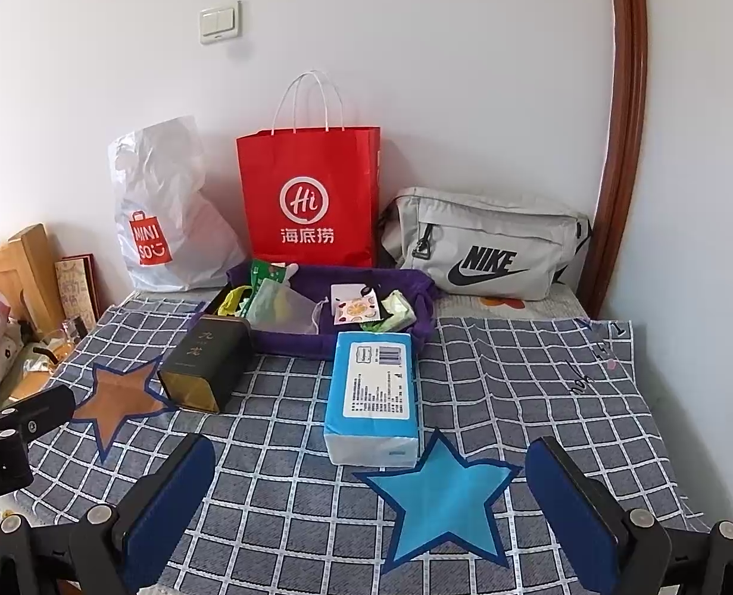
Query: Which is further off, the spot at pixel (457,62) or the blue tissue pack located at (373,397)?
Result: spot at pixel (457,62)
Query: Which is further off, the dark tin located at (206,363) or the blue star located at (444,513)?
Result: dark tin
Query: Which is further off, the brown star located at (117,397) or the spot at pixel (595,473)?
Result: brown star located at (117,397)
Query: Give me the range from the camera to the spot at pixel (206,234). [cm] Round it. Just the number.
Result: 60
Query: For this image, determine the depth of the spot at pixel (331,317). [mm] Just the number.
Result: 568
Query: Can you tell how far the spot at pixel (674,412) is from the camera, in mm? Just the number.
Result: 432
